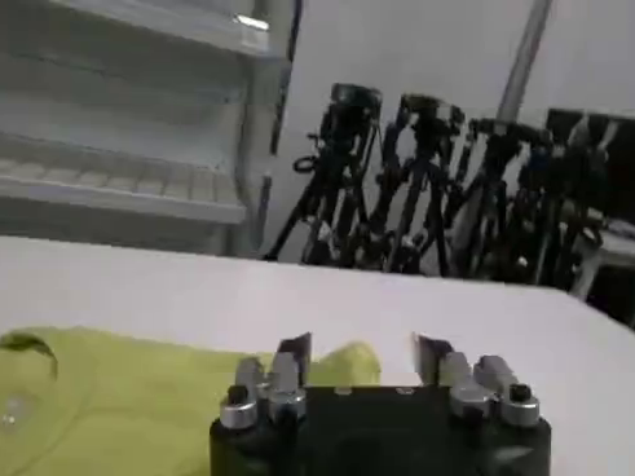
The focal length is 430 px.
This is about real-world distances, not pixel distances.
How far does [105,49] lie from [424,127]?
875 millimetres

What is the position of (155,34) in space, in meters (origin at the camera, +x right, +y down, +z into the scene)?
(-0.419, -0.530, 1.136)

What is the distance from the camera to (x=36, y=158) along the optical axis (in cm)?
98.2

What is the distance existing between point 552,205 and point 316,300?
47.81 inches

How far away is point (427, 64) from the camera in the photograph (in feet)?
5.216

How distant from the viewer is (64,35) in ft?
3.578

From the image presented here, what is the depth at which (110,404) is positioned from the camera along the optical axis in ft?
0.837

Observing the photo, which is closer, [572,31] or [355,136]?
[355,136]

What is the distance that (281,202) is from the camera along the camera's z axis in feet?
4.969

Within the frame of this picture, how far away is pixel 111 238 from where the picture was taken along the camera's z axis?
122.8 centimetres

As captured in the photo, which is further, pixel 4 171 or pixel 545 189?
pixel 545 189

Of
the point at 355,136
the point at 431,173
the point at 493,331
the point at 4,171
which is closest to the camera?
the point at 493,331

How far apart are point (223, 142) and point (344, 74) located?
0.532 m

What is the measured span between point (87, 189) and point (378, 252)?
2.461ft

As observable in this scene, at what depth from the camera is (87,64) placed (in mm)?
1122

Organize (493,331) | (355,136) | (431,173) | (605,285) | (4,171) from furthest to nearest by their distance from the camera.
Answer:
(605,285), (431,173), (355,136), (4,171), (493,331)

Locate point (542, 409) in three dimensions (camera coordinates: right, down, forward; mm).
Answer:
(194, 147, 353)

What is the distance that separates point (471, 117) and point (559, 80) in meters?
0.445

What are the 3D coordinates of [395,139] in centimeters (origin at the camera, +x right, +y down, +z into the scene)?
(21.3, -26.9, 115.6)

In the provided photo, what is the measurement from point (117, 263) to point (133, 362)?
0.639ft

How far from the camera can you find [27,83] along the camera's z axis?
3.608 feet

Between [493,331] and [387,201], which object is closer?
[493,331]

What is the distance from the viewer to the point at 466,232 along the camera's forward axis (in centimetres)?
145.0
